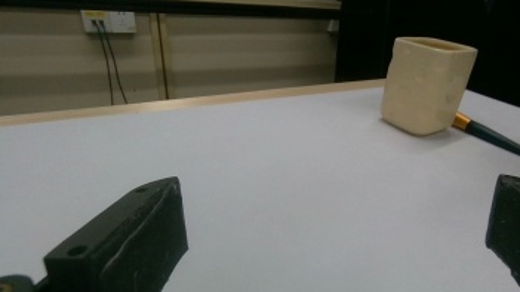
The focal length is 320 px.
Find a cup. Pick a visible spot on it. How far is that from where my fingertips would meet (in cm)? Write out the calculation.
Where the fingertips would meet: at (333, 186), depth ≈ 11.2 cm
Cup: at (425, 86), depth ≈ 37.5 cm
Ahead = object depth - fingertip depth = 37.5 - 11.2 = 26.3 cm
Right of the fingertips ≈ 13.4 cm
Down from the fingertips ≈ -10.1 cm
Total distance = √(ahead² + right² + down²) = √(26.3² + 13.4² + (-10.1)²) = 31.2 cm
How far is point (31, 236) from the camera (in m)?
0.207
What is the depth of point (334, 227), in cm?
24.4
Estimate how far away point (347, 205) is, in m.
0.271
